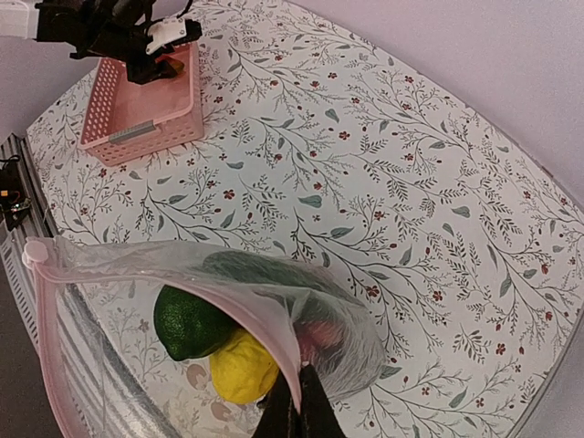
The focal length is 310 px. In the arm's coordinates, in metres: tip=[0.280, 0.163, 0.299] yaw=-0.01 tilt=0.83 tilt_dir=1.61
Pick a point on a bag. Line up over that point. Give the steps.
Bag: at (114, 383)
Spot straight below the gripper: (310, 349)
Gap right in the picture ~ -0.278 m
Gap up in the picture ~ -0.067 m
Picture right, in the arm's axes = (cos(yaw), sin(yaw)) = (cos(-0.01), sin(-0.01)) = (1.000, -0.010)
Picture up, in the arm's axes = (-sin(yaw), cos(yaw)) = (0.010, 1.000)
Move = gap right * picture right + gap up * picture up = -0.278 * (1.000, -0.010) + (-0.067) * (0.010, 1.000) = (-0.279, -0.064) m
Target = tip + move = (0.280, 0.163) + (-0.279, -0.064) = (0.001, 0.099) m
Distance to move = sqrt((-0.279)**2 + (-0.064)**2) = 0.286 m
Lined up already (within 0.02 m)? 0.286 >= 0.02, so no
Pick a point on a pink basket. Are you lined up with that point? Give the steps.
Pink basket: at (132, 134)
Spot straight below the gripper: (310, 349)
Gap right in the picture ~ -0.250 m
Gap up in the picture ~ 0.290 m
Picture right, in the arm's axes = (cos(yaw), sin(yaw)) = (cos(-0.01), sin(-0.01)) = (1.000, -0.010)
Picture up, in the arm's axes = (-sin(yaw), cos(yaw)) = (0.010, 1.000)
Move = gap right * picture right + gap up * picture up = -0.250 * (1.000, -0.010) + 0.290 * (0.010, 1.000) = (-0.247, 0.292) m
Target = tip + move = (0.280, 0.163) + (-0.247, 0.292) = (0.033, 0.455) m
Distance to move = sqrt((-0.247)**2 + 0.292**2) = 0.382 m
Lined up (within 0.02 m)? 0.382 >= 0.02, so no
